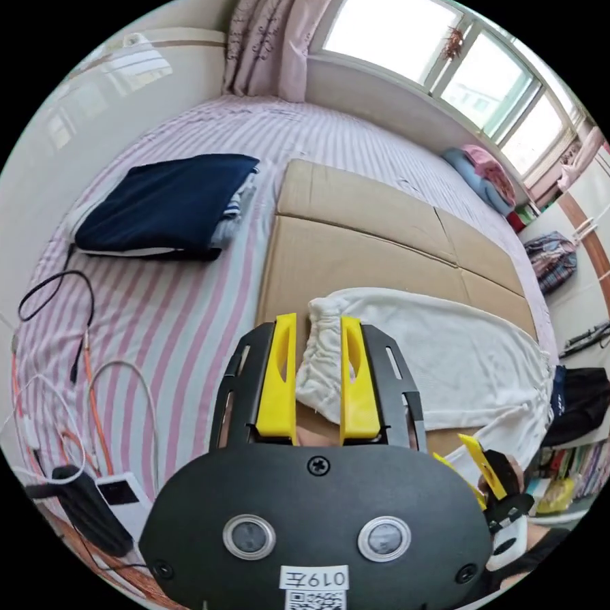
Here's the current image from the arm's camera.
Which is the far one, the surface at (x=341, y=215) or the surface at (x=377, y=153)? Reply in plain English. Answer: The surface at (x=377, y=153) lies farther out.
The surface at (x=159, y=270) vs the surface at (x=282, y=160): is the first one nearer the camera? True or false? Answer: True
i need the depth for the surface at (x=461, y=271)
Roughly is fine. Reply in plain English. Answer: Roughly 18 inches from the viewpoint.
